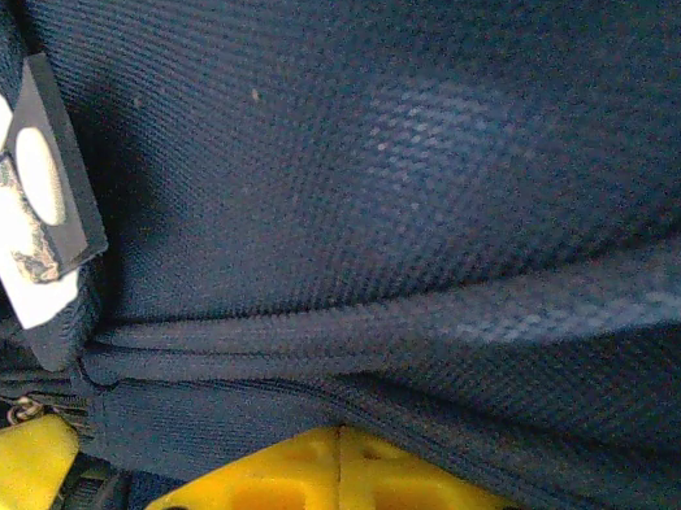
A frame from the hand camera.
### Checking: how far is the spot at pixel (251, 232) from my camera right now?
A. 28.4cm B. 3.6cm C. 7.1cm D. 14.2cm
C. 7.1cm

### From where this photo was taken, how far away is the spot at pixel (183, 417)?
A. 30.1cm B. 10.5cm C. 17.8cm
B. 10.5cm

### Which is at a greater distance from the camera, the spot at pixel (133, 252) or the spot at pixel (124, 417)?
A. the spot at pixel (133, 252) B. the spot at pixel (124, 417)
B. the spot at pixel (124, 417)

